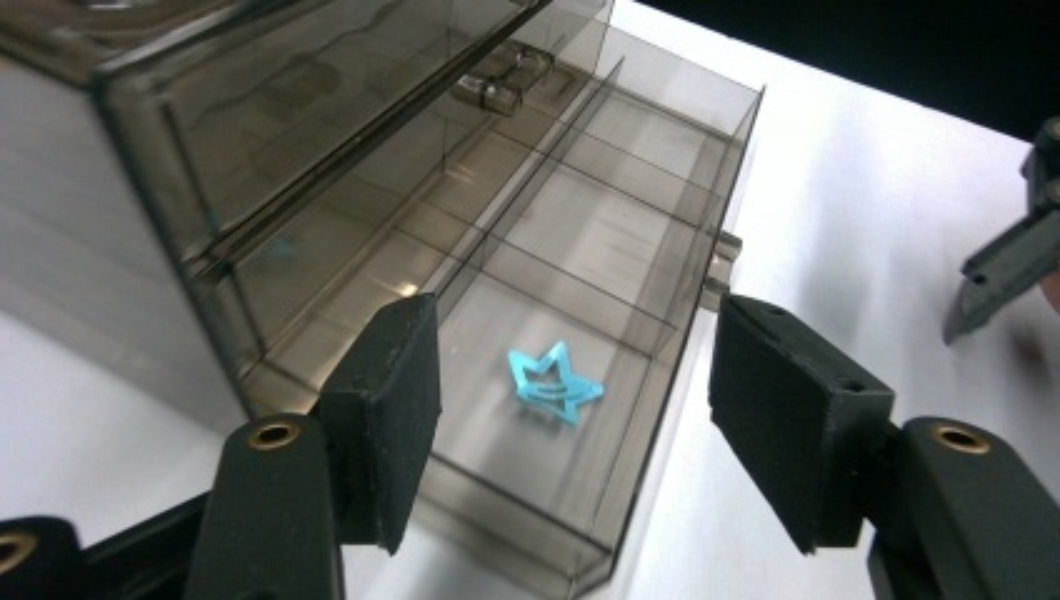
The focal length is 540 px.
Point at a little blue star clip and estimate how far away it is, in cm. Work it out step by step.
Location: (553, 393)
Endpoints: (526, 403), (569, 365)
Span in pixels = √((569 − 526)² + (403 − 365)²) = 57 px
Actual span ≈ 1.8 cm
Distance = focal length × actual span ÷ span in pixels = 540 × 1.8 ÷ 57 = 17.1 cm
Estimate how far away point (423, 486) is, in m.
0.136
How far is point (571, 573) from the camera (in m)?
0.126
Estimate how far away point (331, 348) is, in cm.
15.6
